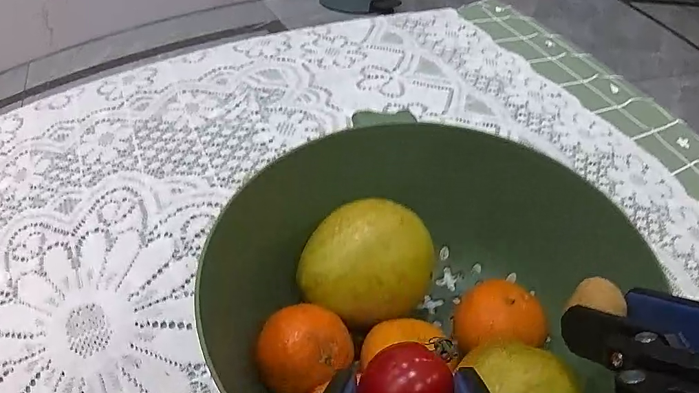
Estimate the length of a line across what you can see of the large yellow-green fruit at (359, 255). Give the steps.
Physical span ≈ 6.2 cm
Opposite edges: (313, 229), (426, 294)
Apparent span = sqrt((426 - 313)^2 + (294 - 229)^2) = 130 px
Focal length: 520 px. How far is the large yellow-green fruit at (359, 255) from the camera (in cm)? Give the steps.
Depth = focal length * physical span / apparent span = 520 * 6.2 / 130 = 24.8 cm
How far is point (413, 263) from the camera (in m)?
0.240
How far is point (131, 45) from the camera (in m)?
1.259
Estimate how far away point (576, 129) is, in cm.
43.0
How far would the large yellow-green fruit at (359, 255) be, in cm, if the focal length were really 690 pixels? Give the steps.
Depth = focal length * physical span / apparent span = 690 * 6.2 / 130 = 32.9 cm
